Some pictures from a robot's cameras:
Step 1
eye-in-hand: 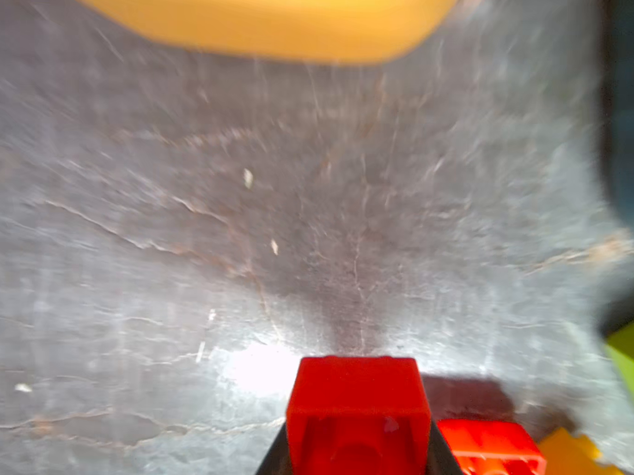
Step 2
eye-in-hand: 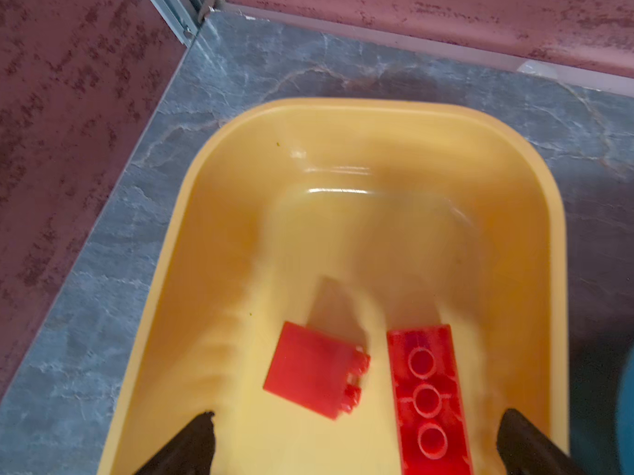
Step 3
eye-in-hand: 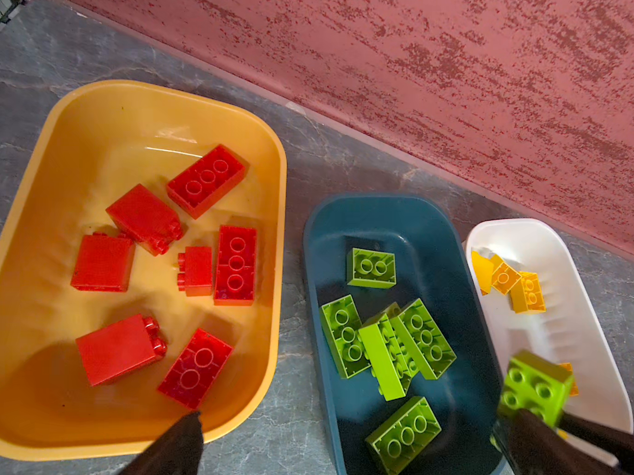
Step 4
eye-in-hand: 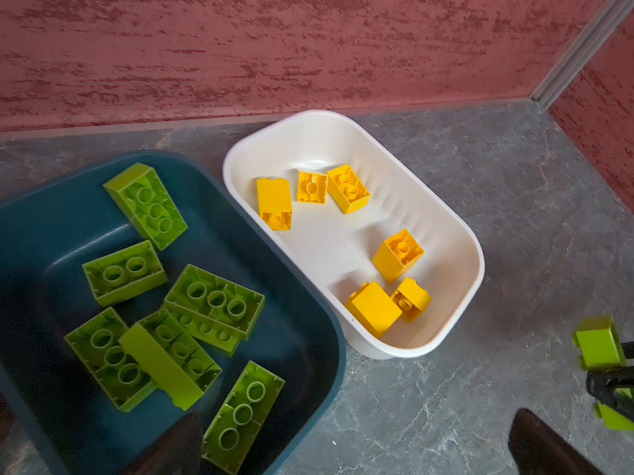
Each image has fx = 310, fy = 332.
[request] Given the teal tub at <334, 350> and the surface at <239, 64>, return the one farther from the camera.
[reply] surface at <239, 64>
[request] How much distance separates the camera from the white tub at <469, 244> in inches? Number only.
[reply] 11.7
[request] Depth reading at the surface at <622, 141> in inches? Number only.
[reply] 20.7
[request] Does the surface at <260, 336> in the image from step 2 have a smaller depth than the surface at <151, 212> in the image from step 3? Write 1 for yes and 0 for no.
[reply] 1
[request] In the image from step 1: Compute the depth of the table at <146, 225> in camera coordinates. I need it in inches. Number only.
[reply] 5.8
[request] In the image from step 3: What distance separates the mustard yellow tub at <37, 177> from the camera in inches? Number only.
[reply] 9.1
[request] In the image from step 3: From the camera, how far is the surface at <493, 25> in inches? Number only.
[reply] 11.1
